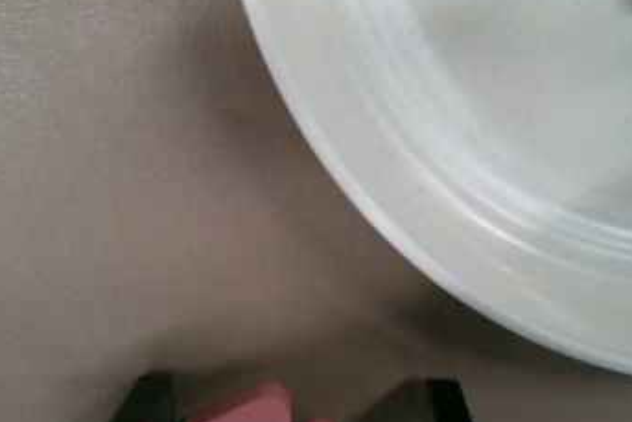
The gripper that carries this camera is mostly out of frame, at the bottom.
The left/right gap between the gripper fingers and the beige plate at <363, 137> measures 13mm to the right.
